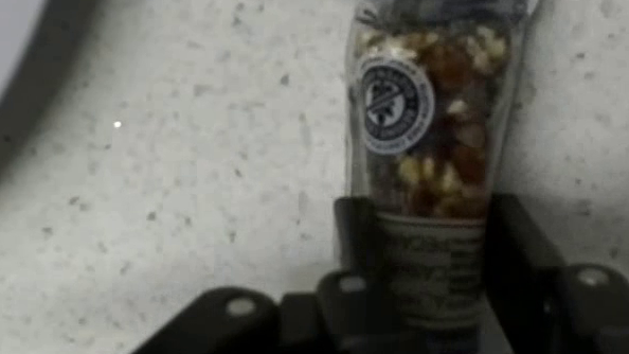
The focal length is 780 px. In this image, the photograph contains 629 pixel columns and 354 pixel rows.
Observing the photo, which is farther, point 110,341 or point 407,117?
point 110,341

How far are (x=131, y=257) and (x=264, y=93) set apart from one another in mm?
50

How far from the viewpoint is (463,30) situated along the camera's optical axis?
0.483 ft

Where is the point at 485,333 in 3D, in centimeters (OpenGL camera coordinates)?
(4.1, -3.7, -18.8)

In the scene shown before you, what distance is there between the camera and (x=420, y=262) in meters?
0.157

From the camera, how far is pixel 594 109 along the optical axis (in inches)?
6.95

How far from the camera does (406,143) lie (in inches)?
5.96

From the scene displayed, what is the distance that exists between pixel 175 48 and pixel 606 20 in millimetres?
95

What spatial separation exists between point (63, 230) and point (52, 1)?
0.052 meters

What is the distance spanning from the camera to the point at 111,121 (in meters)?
0.174

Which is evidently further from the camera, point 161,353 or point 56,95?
point 56,95

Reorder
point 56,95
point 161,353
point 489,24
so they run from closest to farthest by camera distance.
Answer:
point 161,353 < point 489,24 < point 56,95

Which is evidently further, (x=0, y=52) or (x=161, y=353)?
(x=0, y=52)

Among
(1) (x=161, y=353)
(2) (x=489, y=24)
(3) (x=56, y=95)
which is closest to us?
(1) (x=161, y=353)

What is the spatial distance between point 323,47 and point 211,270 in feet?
0.192

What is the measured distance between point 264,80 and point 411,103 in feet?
0.128

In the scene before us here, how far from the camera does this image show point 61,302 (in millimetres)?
184

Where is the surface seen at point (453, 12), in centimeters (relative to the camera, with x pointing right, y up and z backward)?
(2.6, 3.1, -14.8)

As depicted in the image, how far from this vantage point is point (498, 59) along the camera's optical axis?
151 mm

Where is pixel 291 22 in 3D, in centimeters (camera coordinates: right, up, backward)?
(-0.5, 3.4, -17.0)

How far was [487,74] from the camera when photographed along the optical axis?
5.90 inches

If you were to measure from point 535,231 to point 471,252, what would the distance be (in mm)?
14

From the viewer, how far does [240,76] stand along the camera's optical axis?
0.173 meters
